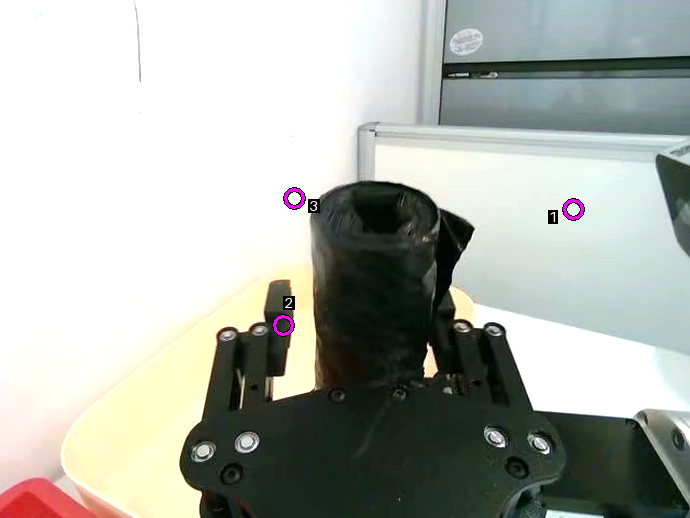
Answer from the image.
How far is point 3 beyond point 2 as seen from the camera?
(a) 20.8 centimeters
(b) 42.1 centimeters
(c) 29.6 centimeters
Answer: (b) 42.1 centimeters
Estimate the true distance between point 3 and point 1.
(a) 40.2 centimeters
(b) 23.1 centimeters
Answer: (a) 40.2 centimeters
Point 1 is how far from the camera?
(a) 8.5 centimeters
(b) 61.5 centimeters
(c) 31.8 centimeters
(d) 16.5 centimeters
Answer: (b) 61.5 centimeters
